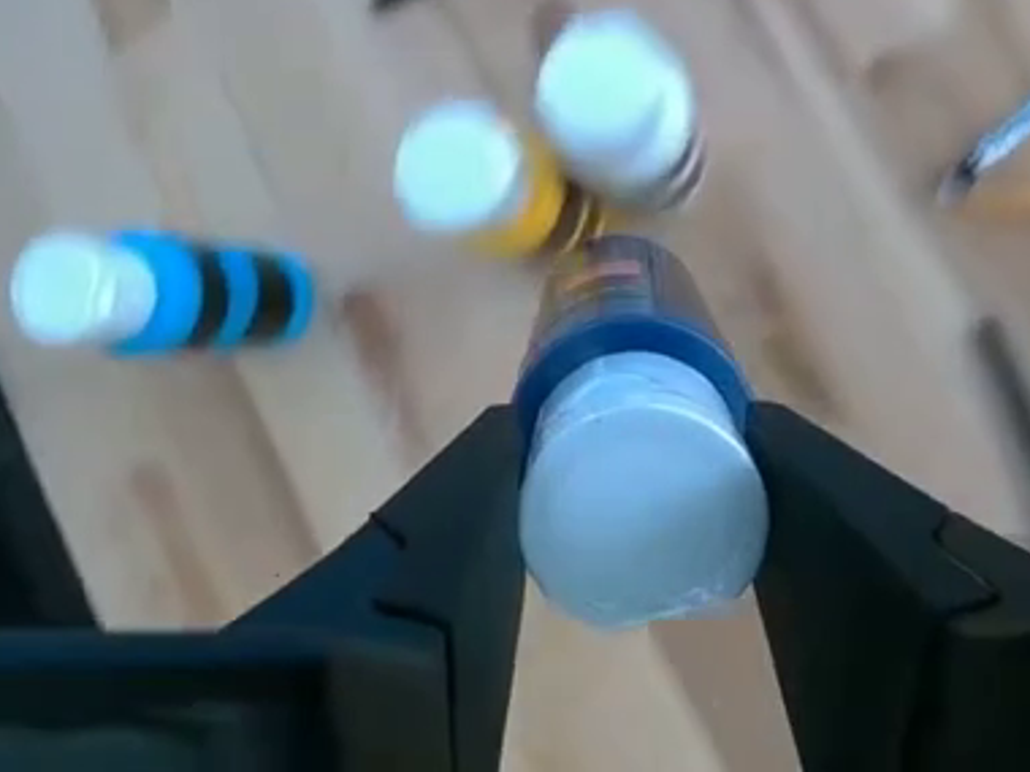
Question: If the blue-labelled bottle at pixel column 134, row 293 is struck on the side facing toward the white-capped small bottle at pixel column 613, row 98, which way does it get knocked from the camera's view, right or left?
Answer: Left.

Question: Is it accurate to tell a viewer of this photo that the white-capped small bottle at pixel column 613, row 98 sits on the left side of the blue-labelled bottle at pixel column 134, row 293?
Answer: No.

